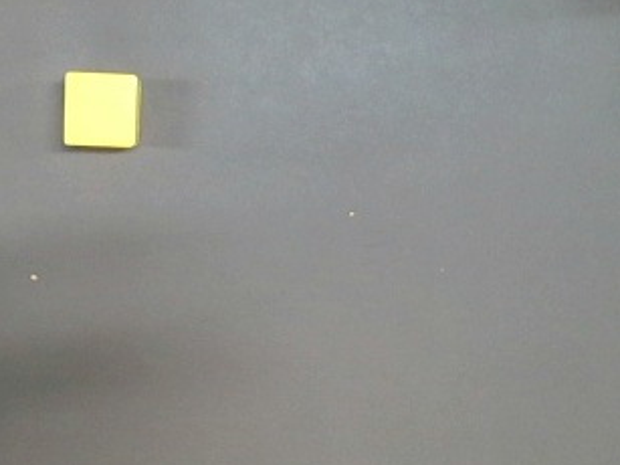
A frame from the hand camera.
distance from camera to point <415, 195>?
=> 60.8 cm.
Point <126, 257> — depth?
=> 58.5 cm.
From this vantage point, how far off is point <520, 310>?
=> 63.0 cm.
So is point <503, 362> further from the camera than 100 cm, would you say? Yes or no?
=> No.
